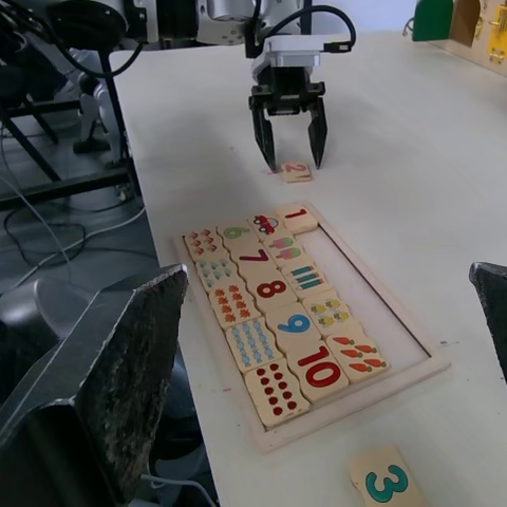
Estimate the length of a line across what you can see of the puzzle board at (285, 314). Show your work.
Actual size ~ 13.2 cm
Edges: (211, 350), (373, 274)
Size in the image = sqrt((373 - 211)**2 + (350 - 274)**2) = 179 px
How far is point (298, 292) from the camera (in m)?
0.296
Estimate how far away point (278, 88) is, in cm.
41.0
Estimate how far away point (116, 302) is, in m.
0.072
